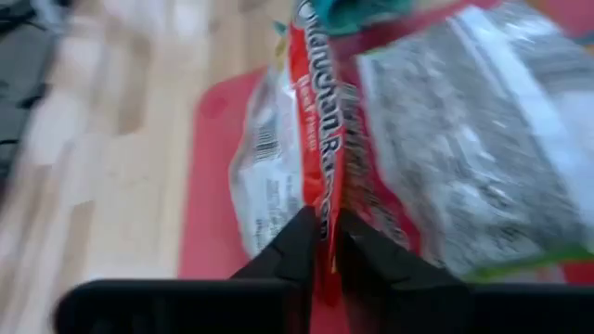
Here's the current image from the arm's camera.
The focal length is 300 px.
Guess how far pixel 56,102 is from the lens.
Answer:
Approximately 17.8 inches
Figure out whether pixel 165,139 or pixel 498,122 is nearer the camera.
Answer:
Pixel 498,122
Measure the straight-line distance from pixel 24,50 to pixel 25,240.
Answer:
Approximately 17.5 inches
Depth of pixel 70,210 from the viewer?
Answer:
Approximately 13.3 inches
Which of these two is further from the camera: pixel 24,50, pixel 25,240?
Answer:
Pixel 24,50
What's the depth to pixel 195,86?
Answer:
Approximately 13.4 inches
